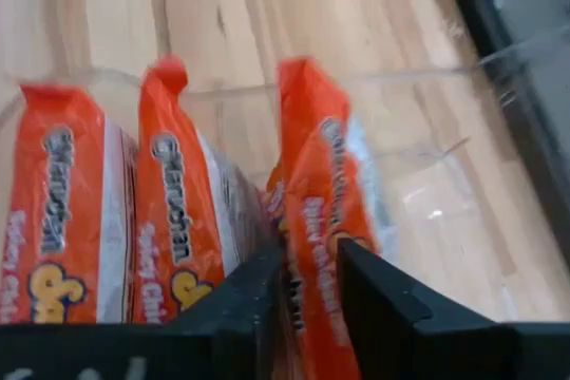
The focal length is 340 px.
Which side of the orange spicy chicken packet seen at (335, 207), left or right in the camera view, faces away from the orange-red Maruchan packet seen at (69, 242)? right
Panning a tight window horizontally from the orange spicy chicken packet seen at (335, 207) toward the orange-red Maruchan packet seen at (69, 242): is that a pan to the right or left? left
